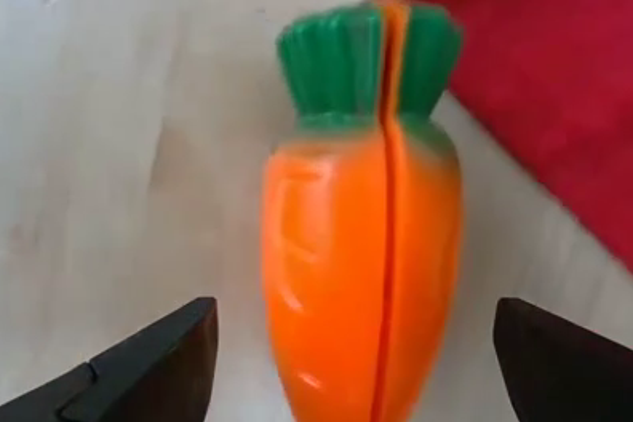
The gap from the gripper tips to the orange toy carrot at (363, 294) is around 2.4 cm.
